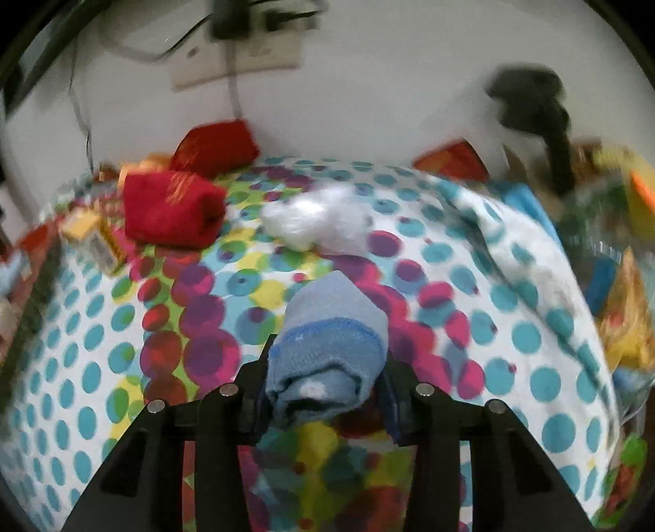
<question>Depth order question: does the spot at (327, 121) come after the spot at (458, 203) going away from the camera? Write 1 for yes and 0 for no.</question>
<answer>1</answer>
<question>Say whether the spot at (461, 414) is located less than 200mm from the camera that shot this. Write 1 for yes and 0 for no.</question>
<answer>1</answer>
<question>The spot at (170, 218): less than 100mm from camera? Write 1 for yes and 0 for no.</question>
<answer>0</answer>
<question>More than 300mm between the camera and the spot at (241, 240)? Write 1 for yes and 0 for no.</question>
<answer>0</answer>
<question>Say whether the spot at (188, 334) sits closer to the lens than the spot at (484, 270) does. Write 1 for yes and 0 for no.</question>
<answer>1</answer>
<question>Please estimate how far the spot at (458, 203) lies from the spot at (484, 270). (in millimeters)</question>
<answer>55</answer>
